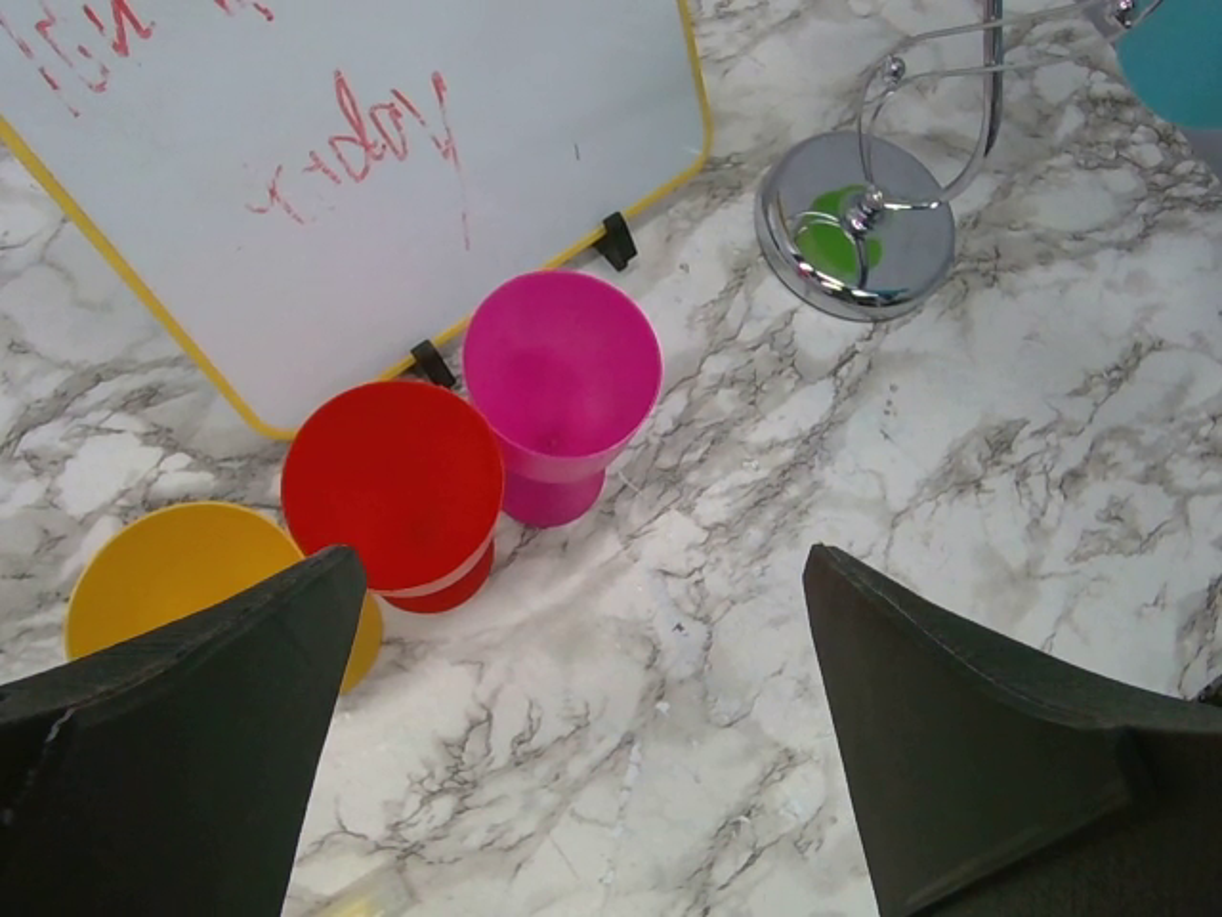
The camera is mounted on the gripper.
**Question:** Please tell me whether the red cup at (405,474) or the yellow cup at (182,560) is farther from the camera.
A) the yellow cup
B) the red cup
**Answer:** B

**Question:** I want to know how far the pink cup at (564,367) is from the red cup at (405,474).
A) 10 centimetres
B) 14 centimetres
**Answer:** A

